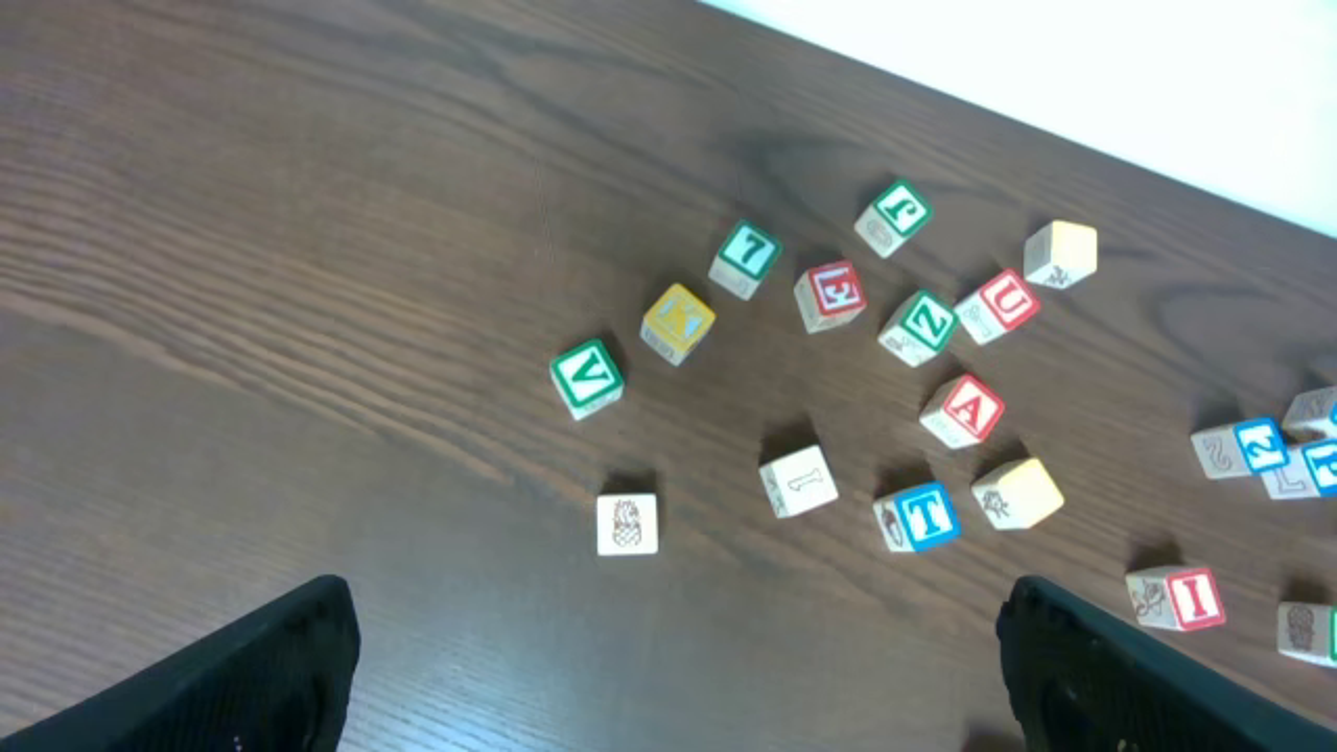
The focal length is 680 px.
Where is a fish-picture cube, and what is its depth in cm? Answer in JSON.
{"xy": [588, 377], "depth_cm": 36.5}
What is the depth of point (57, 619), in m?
0.335
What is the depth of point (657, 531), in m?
0.379
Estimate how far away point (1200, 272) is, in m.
0.463
